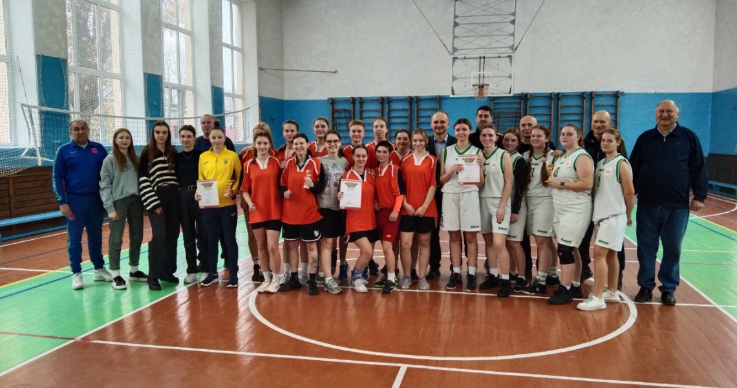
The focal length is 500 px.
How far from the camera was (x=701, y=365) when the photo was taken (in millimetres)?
3461

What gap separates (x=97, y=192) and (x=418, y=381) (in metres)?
4.06

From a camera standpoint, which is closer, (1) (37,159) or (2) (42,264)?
(2) (42,264)

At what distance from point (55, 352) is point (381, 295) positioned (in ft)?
9.27

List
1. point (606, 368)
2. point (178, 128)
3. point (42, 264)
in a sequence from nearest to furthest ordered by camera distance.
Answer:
point (606, 368)
point (42, 264)
point (178, 128)

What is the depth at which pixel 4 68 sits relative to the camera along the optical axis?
8.75 meters

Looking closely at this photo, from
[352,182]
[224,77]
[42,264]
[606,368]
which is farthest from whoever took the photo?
[224,77]

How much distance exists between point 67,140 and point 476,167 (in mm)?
7990

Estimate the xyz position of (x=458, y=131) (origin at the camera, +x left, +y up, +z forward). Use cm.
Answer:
(-89, 62, 495)

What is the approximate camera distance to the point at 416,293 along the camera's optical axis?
5141mm

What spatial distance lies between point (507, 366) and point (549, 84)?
1441 cm

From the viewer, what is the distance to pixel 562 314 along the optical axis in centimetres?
450

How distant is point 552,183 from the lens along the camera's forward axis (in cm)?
469

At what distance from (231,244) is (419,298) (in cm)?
205

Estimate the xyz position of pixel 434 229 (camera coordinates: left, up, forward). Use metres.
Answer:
(-0.73, -0.40, 5.56)

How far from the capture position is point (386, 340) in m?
3.92

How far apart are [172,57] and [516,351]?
12094mm

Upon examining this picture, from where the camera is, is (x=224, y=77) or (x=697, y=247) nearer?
(x=697, y=247)

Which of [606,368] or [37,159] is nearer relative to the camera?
[606,368]

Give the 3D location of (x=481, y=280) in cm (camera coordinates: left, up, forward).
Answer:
(-128, -98, 561)

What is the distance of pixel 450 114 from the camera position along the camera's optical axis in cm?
1686

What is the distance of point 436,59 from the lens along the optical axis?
1680 cm

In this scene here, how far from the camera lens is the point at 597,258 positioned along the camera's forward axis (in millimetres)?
4547
